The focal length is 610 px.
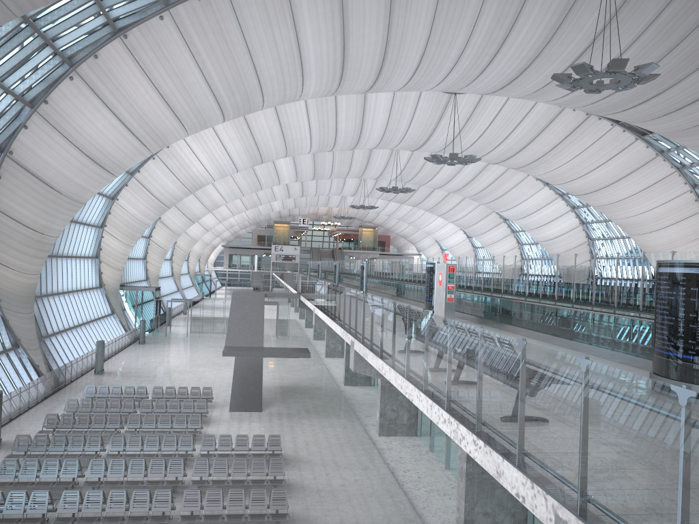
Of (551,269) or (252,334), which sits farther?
(252,334)

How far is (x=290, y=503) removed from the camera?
1665 cm

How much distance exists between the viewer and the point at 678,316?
26.8 ft

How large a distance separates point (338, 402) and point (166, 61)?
56.4 ft

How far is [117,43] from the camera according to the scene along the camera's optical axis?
23.7m

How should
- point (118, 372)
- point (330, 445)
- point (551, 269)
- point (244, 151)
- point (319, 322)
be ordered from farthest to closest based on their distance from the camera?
1. point (244, 151)
2. point (118, 372)
3. point (319, 322)
4. point (330, 445)
5. point (551, 269)

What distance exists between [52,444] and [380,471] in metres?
10.4

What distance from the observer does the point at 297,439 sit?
74.5ft

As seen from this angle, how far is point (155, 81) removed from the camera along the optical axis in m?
25.8

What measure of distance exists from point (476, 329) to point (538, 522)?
9.88m

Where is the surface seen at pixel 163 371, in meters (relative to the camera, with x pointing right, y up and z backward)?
(-10.84, -6.38, -35.26)

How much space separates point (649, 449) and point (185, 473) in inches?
649

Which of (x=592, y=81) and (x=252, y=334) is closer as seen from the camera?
(x=592, y=81)

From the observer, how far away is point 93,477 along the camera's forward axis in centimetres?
1675

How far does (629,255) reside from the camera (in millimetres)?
13958

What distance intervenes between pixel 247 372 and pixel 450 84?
1901 centimetres

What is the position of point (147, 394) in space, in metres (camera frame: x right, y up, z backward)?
(-9.15, -5.99, -27.46)

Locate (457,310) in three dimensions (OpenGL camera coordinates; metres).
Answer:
(3.76, -1.71, -21.19)

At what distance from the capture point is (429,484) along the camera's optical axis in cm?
1881

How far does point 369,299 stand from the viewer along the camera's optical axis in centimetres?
1195

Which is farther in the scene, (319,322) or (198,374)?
(198,374)

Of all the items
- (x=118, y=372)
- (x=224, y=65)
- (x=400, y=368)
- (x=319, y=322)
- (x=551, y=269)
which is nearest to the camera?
(x=400, y=368)

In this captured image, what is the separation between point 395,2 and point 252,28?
615 cm
